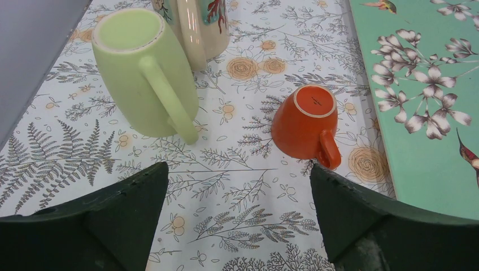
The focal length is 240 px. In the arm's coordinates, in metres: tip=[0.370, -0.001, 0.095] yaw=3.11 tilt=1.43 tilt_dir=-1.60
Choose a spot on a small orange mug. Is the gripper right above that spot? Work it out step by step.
Small orange mug: pixel (305, 121)
Where the gripper would land: (238, 207)
Error right in the picture ≈ 0.057 m
Error up in the picture ≈ 0.060 m
Picture right, in the arm's axes = (cos(yaw), sin(yaw)) = (cos(3.11), sin(3.11)) = (-1.000, 0.032)
Picture up, in the arm's axes = (-sin(yaw), cos(yaw)) = (-0.032, -1.000)
Move = error right * picture right + error up * picture up = 0.057 * (-1.000, 0.032) + 0.060 * (-0.032, -1.000) = (-0.059, -0.058) m
Target = tip + move = (0.370, -0.001) + (-0.059, -0.058) = (0.311, -0.059) m
Distance to move = sqrt((-0.059)^2 + (-0.058)^2) = 0.083 m
Lined up (within 0.02 m)? 0.083 >= 0.02, so no
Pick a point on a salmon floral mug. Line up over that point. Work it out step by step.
Salmon floral mug: pixel (195, 17)
Where the gripper would land: (238, 207)
Error right in the picture ≈ -0.043 m
Error up in the picture ≈ 0.165 m
Picture right, in the arm's axes = (cos(yaw), sin(yaw)) = (cos(3.11), sin(3.11)) = (-1.000, 0.032)
Picture up, in the arm's axes = (-sin(yaw), cos(yaw)) = (-0.032, -1.000)
Move = error right * picture right + error up * picture up = -0.043 * (-1.000, 0.032) + 0.165 * (-0.032, -1.000) = (0.038, -0.166) m
Target = tip + move = (0.370, -0.001) + (0.038, -0.166) = (0.408, -0.167) m
Distance to move = sqrt(0.038^2 + (-0.166)^2) = 0.170 m
Already lined up (within 0.02 m)? 0.170 >= 0.02, so no
